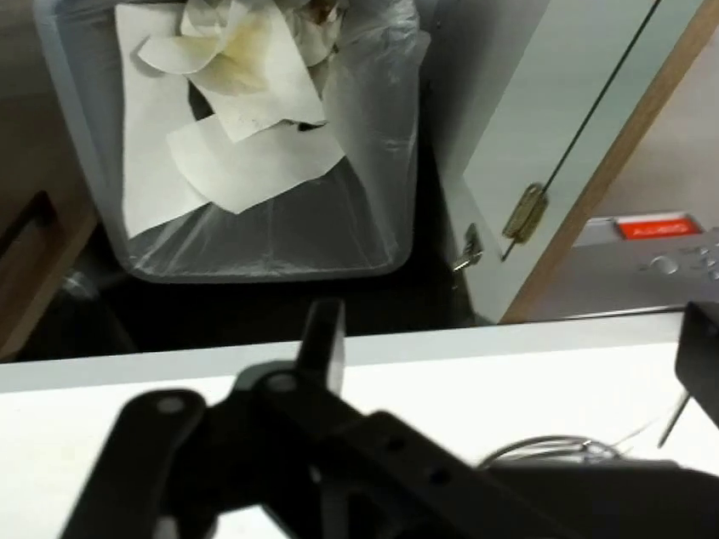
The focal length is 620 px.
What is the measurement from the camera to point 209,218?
0.883 meters

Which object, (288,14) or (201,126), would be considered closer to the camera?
(288,14)

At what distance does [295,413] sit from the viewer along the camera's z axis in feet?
0.352

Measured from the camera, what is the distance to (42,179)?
0.874 metres

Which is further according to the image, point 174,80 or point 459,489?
point 174,80

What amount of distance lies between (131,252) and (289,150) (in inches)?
10.78

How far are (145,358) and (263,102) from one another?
0.471 m

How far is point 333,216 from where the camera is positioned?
2.900 ft

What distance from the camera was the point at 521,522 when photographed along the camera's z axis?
7.3cm

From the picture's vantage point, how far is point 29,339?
2.084ft

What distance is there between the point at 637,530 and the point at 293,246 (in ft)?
2.584

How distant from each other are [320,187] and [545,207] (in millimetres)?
451

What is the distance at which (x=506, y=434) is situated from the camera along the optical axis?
57.4 centimetres

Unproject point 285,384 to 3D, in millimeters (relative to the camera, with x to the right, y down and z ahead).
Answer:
(-13, 21, 115)

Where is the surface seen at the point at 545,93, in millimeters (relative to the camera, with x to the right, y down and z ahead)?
(171, -161, 563)

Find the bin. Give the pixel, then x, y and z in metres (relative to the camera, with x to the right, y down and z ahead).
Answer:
(269, 269), at (-0.120, -0.001, 0.842)

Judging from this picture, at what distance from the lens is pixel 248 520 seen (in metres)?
0.650

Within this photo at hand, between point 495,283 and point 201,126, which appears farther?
point 201,126
